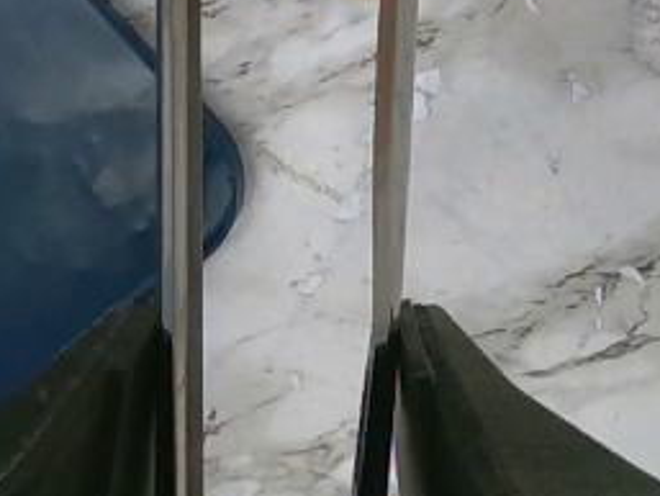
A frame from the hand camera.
Question: From the camera's viewpoint, is the spot at (224, 466) closer in than the spot at (309, 34)?
Answer: no

Question: is the spot at (152, 273) closer than 20 in to the camera
Answer: yes

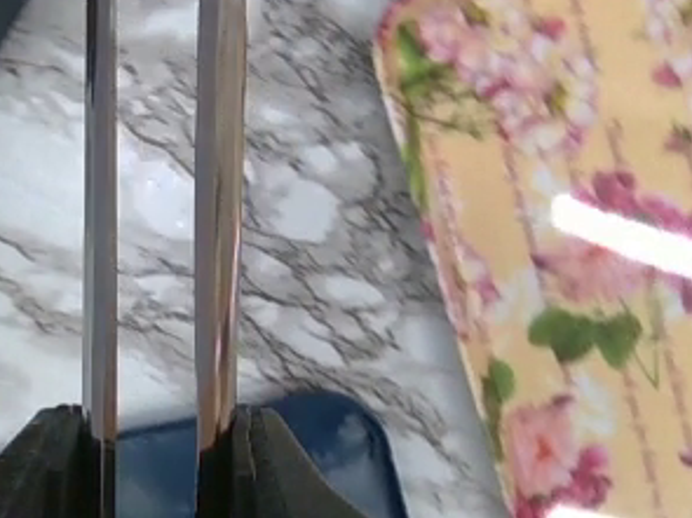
Question: is the spot at (507, 310) closer than 8 in to the camera
Answer: no

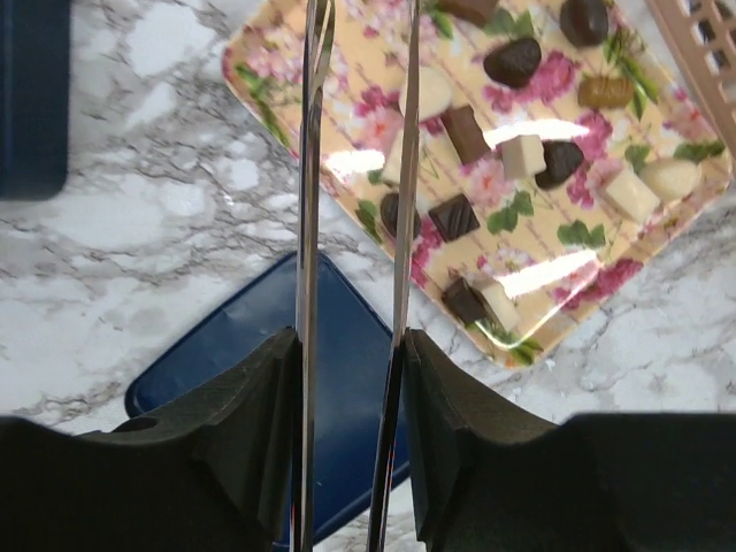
Question: is the spot at (252, 296) closer than 5 in to the camera
Answer: no

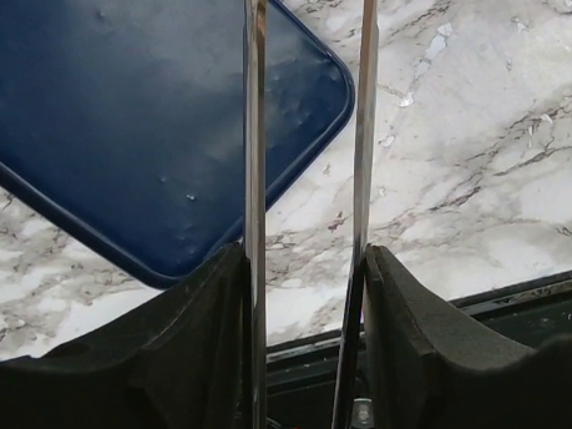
Question: is the spot at (310, 235) closer than 9.2 in to the camera
Answer: no

